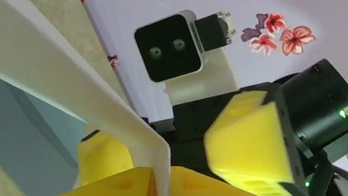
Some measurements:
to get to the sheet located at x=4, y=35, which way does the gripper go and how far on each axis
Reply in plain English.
Looks like 3 cm left, 4 cm up and 0 cm back.
